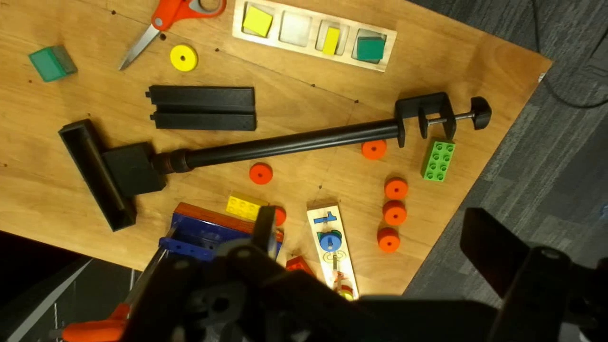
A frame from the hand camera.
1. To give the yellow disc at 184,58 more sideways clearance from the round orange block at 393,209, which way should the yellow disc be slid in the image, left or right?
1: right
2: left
2
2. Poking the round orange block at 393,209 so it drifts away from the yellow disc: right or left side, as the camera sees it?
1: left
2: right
1
